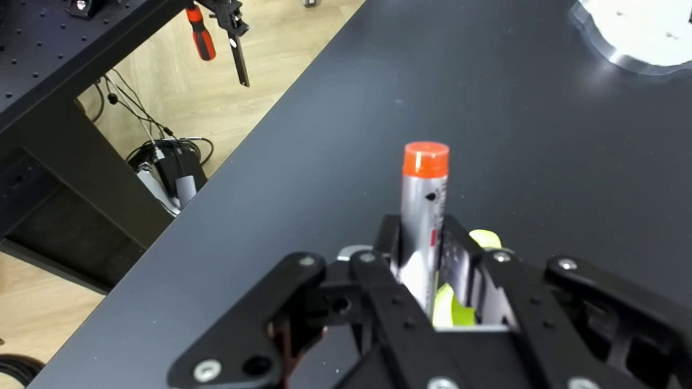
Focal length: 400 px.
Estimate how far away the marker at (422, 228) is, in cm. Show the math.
Real size ≈ 1.6 cm
Edge pixels: (400, 226), (440, 230)
Size in pixels = √((440 - 400)² + (230 - 226)²) = 40 px
Depth = focal length × real size / size in pixels = 400 × 1.6 / 40 = 16.0 cm
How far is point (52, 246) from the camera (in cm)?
79.6
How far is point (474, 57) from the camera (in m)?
0.515
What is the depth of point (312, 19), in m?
1.585
